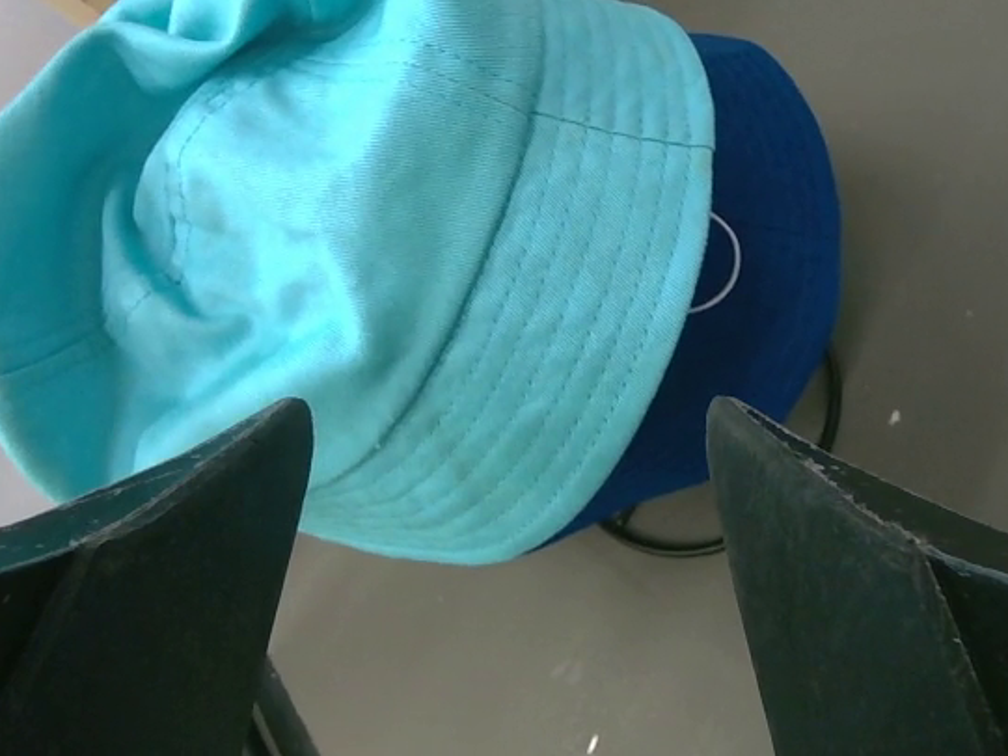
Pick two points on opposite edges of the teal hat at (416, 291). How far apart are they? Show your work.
Real size ≈ 17.2 cm
Edges: (47, 67), (635, 425)
Size in pixels = sqrt((635 - 47)^2 + (425 - 67)^2) = 688 px
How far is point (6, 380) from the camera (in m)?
0.193
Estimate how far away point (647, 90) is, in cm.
18.5
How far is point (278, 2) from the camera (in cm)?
17.1
